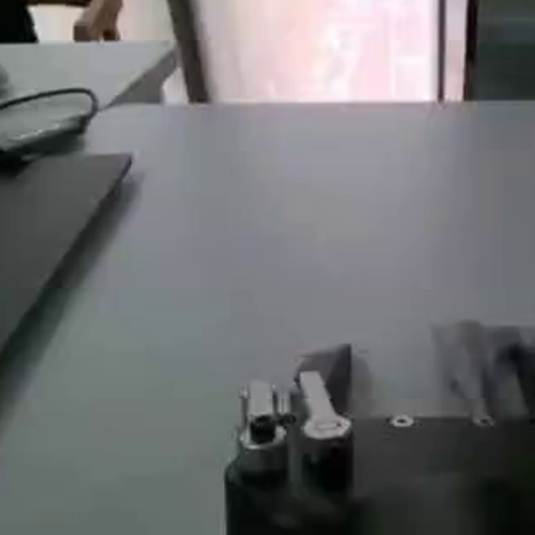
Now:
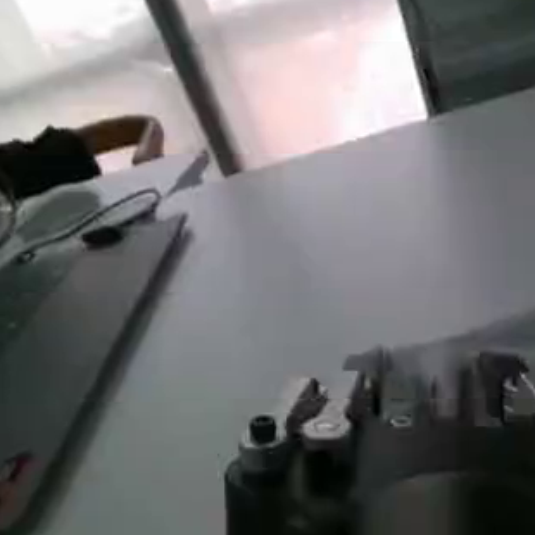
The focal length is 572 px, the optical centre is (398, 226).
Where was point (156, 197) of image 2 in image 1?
[90, 106]
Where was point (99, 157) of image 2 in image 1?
[32, 9]
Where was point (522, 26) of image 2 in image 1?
out of view
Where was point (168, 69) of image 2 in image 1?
out of view
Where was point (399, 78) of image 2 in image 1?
[412, 18]
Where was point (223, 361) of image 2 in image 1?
out of view
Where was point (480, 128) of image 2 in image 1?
out of view
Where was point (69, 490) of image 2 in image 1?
out of view
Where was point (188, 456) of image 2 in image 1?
out of view
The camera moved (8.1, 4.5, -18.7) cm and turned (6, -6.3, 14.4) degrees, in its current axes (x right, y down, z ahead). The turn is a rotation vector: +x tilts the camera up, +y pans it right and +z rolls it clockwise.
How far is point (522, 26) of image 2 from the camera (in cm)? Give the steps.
Match in image 1: out of view, so can't triangulate
Depth by eye ≈ 121.8 cm
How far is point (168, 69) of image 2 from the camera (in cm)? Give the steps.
Match in image 1: out of view, so can't triangulate
Depth by eye ≈ 173.8 cm
